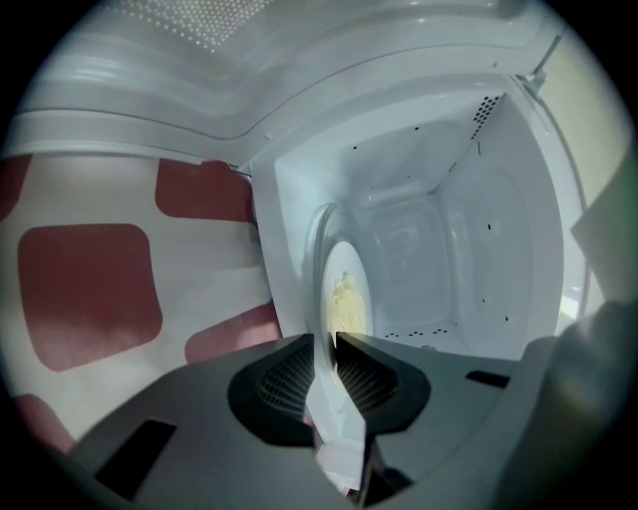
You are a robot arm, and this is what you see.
How much is the distance from the spot at (184,318) to the spot at (371,226)? Give it in millimeters. Format: JSON

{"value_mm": 326}

does the spot at (371,226) sit further than 400 millimeters away from the lens
Format: JSON

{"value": false}

Measure the spot at (450,301) to the spot at (263,232), straight line. Give it in millimeters. Format: JSON

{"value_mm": 364}

Need to know how much deeper the spot at (450,301) is than the spot at (263,232). Give it in millimeters. Format: JSON

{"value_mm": 141}

